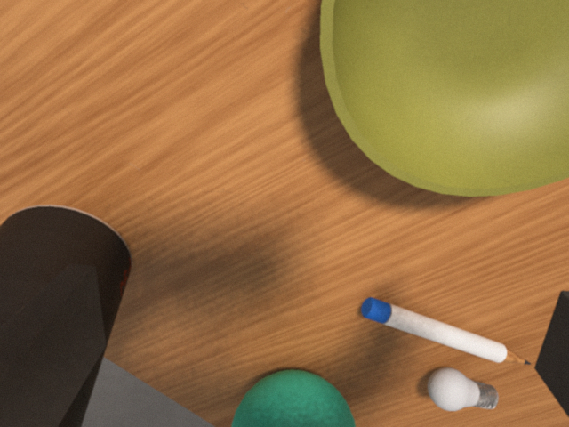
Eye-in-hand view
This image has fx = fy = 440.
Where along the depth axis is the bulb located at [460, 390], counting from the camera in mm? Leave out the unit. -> 242
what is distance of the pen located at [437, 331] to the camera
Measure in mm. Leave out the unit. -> 222
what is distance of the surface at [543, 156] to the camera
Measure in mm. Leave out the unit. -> 141
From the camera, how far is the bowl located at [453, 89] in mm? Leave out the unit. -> 146
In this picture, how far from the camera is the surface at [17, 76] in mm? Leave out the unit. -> 142
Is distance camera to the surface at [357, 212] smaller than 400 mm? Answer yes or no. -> Yes.
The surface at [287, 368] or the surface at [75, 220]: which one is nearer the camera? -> surface at [75, 220]
